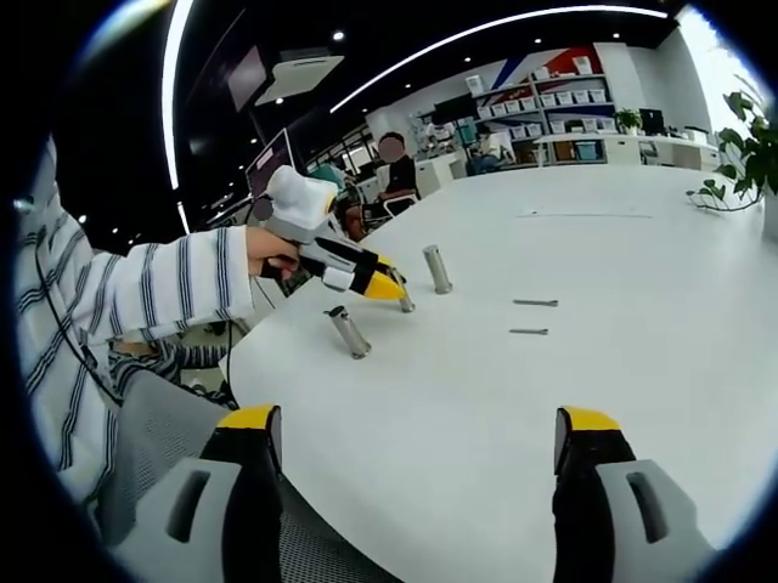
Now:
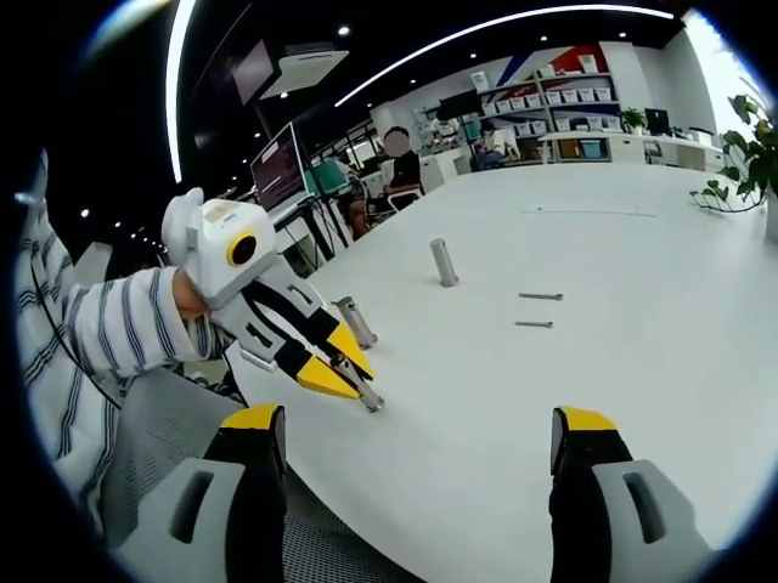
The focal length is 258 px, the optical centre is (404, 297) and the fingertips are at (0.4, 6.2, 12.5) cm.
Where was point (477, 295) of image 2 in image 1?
[471, 302]
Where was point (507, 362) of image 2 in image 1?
[501, 370]
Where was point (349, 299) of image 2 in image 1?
[342, 308]
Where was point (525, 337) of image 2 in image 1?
[519, 344]
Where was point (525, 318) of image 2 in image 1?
[520, 326]
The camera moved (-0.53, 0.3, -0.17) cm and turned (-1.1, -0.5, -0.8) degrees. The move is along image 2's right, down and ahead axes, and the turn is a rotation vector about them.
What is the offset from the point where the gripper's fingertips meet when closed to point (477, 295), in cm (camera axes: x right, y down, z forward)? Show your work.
Same point in image 1: (471, 302)
Lens distortion: small
Without the rotation = (471, 302) rotated by (1.1, 0.5, 0.8) degrees = (473, 298)
Shift in x = 473 - 477 = -4 px, too small to triangulate
Depth by eye ≈ 30.9 cm
Right of the camera ≈ 8.9 cm
Down from the camera ≈ -0.2 cm
From the fingertips = (right, down, depth) - fingertips = (8.9, -0.2, 30.9) - (0.4, 6.2, 12.5) = (8.5, -6.4, 18.4) cm
Between the fingers? no
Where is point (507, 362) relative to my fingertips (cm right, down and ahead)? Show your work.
Same point in image 1: (501, 370)
Lens distortion: small
Without the rotation = (501, 370) rotated by (1.1, 0.5, 0.8) degrees = (502, 366)
Shift in x = 502 - 507 = -5 px, too small to triangulate
Depth by eye ≈ 21.2 cm
Right of the camera ≈ 9.2 cm
Down from the camera ≈ 5.8 cm
From the fingertips = (right, down, depth) - fingertips = (9.2, 5.8, 21.2) - (0.4, 6.2, 12.5) = (8.8, -0.4, 8.7) cm
Between the fingers? no
